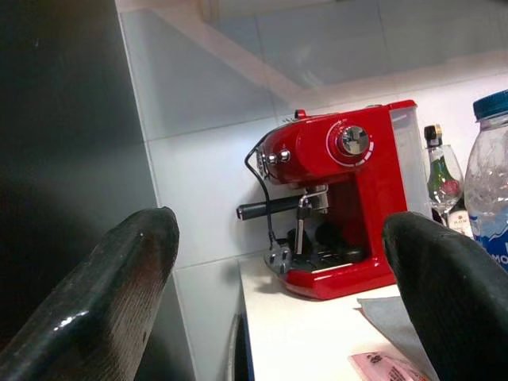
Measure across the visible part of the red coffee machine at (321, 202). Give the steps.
Physical size ~ 27.2 cm
Endpoints: (314, 297), (329, 115)
Size in the image = sqrt((329 - 314)**2 + (297 - 115)**2) = 183 px
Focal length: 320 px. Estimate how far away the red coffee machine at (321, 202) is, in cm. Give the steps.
Depth = focal length * physical size / size in the image = 320 * 27.2 / 183 = 47.6 cm
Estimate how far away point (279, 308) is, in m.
0.478
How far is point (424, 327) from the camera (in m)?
0.080
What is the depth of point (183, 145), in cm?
67.2
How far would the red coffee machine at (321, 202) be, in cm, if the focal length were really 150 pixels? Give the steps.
Depth = focal length * physical size / size in the image = 150 * 27.2 / 183 = 22.3 cm
